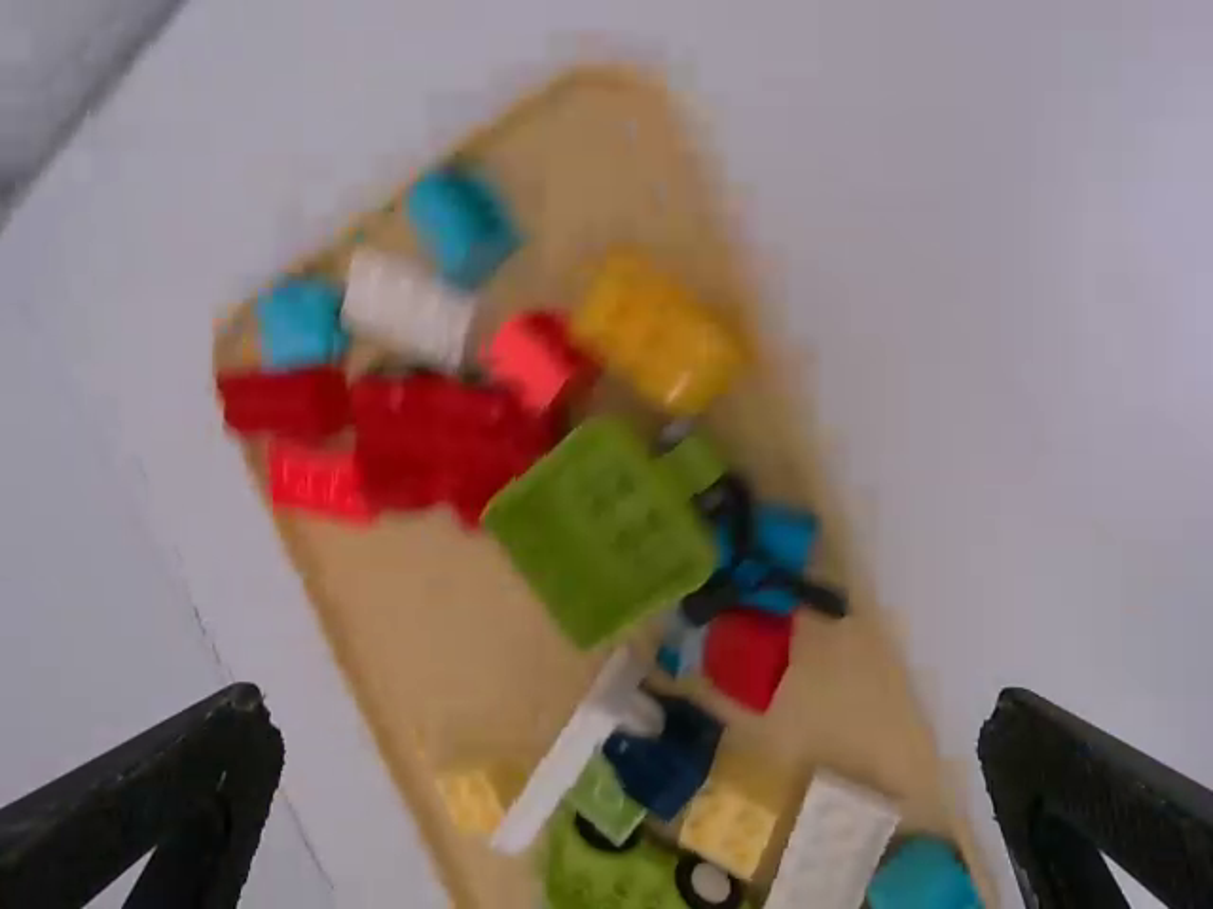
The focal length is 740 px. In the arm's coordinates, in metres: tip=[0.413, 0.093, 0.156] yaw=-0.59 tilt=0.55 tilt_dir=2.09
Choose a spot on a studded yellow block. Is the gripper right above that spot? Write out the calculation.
Studded yellow block: at (726, 828)
Where the gripper would land: (881, 459)
Error right in the picture ≈ -0.045 m
Error up in the picture ≈ -0.152 m
Picture right, in the arm's axes = (cos(yaw), sin(yaw)) = (cos(-0.59), sin(-0.59)) = (0.831, -0.556)
Picture up, in the arm's axes = (-sin(yaw), cos(yaw)) = (0.556, 0.831)
Move = error right × picture right + error up × picture up = -0.045 × (0.831, -0.556) + (-0.152) × (0.556, 0.831) = (-0.122, -0.101) m
Goal = tip + move = (0.413, 0.093) + (-0.122, -0.101) = (0.291, -0.008) m
Length of the move = √((-0.122)² + (-0.101)²) = 0.158 m
Lined up (within 0.02 m)? 0.158 ≥ 0.02, so no
